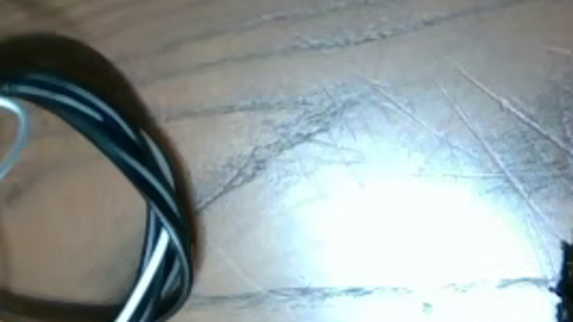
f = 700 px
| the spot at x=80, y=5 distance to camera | 8.1 inches |
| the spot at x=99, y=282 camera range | 9.6 inches |
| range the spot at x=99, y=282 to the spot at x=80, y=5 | 3.9 inches |
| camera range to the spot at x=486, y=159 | 7.9 inches |
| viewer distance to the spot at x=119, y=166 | 8.4 inches |
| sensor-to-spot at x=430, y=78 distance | 7.6 inches |
